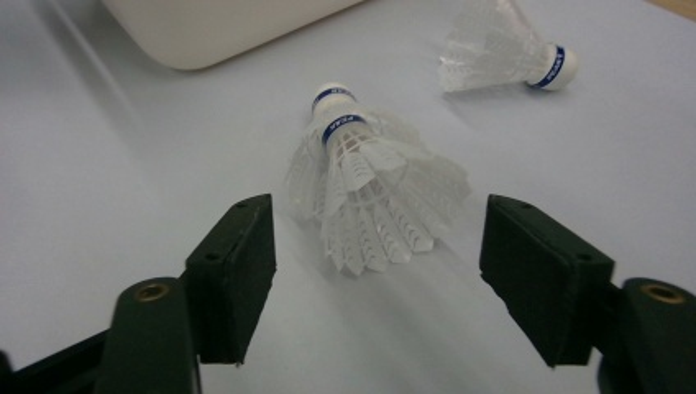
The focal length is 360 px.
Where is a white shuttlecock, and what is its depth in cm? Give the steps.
Pixel: (499, 53)
Endpoints: (447, 45), (560, 45)
Apparent size = 560 - 447 = 113 px
Real size: about 6.8 cm
Distance = focal length * real size / apparent size = 360 * 6.8 / 113 = 21.7 cm
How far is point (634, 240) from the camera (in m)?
0.173
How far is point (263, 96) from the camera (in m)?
0.225
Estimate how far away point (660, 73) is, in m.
0.247
